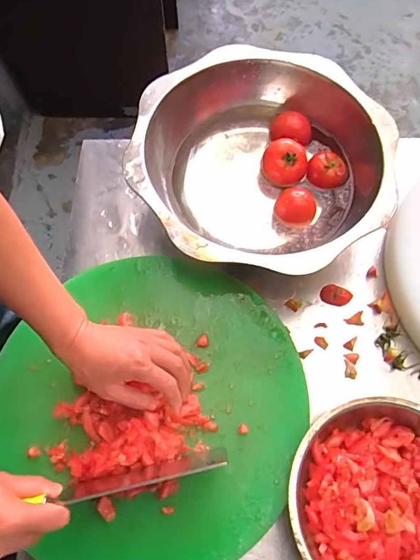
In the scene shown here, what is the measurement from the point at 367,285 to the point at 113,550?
0.485m

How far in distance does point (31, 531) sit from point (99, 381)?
14.1cm

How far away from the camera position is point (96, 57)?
1485mm

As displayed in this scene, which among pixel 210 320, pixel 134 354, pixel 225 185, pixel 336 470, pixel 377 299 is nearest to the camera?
pixel 134 354

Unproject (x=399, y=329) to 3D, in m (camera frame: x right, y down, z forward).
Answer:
(0.275, 0.071, 0.599)

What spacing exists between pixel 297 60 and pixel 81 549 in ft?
2.450

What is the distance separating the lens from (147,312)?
569mm

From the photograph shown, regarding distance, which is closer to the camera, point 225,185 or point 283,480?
point 283,480

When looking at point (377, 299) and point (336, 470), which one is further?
point (377, 299)

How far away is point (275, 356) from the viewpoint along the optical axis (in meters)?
0.537

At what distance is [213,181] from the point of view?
0.748 m

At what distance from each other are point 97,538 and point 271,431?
224mm

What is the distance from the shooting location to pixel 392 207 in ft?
1.864

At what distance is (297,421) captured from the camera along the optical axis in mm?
504

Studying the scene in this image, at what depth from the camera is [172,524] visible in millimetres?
456

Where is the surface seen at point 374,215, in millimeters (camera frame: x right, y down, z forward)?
(225, -89, 569)

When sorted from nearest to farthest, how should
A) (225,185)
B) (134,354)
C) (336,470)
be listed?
(134,354), (336,470), (225,185)

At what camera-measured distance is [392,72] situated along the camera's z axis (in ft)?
5.795

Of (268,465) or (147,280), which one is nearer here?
(268,465)

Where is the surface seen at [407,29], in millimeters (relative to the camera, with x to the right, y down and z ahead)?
(908, -1150, 1917)

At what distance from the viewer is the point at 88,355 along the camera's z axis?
430 mm

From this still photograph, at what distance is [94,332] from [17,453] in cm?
17.5

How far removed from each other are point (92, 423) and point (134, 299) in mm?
167
